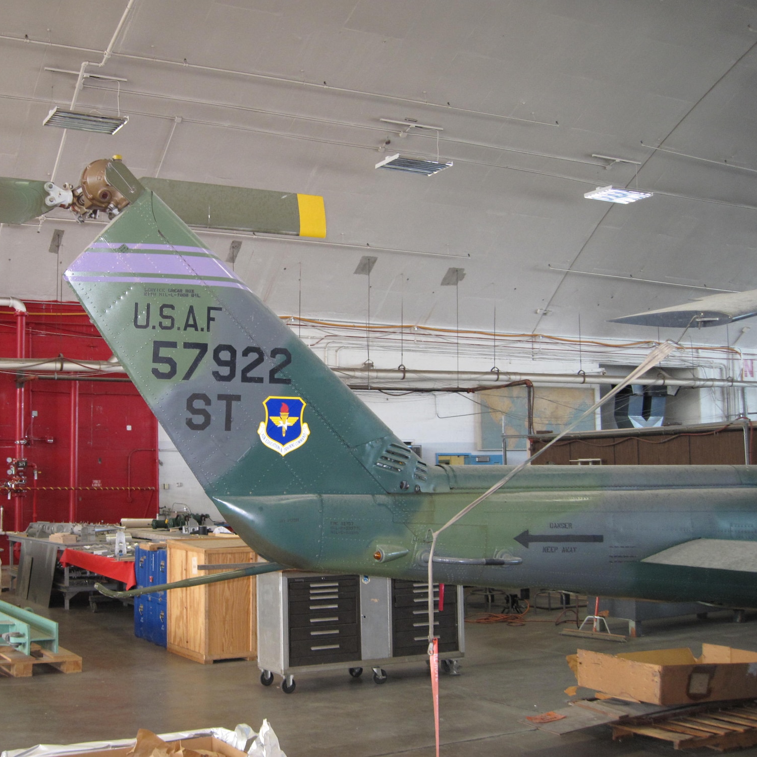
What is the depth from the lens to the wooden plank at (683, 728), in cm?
485.9
